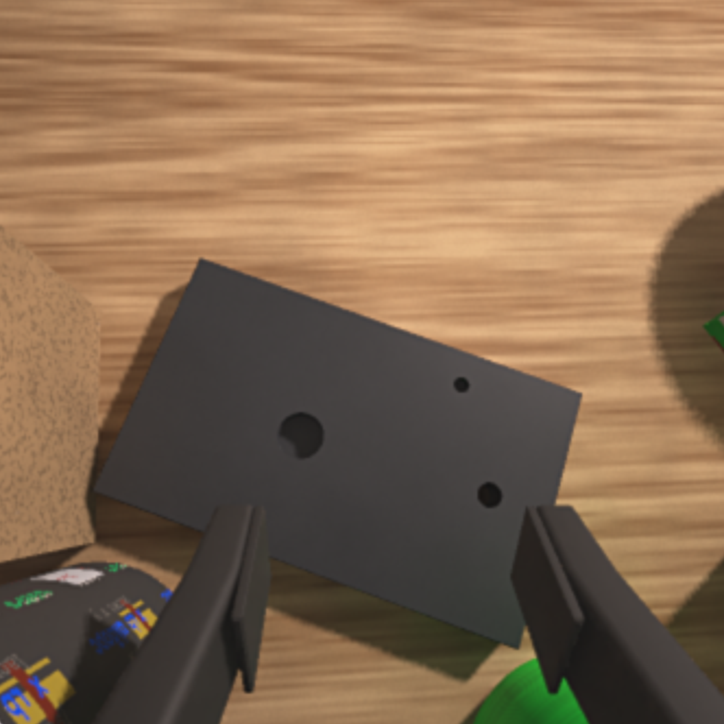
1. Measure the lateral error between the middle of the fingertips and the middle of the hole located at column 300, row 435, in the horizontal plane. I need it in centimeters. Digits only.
3.8
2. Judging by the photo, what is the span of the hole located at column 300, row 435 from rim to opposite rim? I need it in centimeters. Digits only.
1.6
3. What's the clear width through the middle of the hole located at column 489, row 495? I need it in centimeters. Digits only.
0.9
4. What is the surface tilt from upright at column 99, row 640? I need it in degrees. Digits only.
0
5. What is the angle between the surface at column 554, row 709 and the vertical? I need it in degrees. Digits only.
2
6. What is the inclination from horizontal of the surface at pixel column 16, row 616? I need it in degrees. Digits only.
90
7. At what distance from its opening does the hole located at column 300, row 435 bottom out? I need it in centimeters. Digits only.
0.8
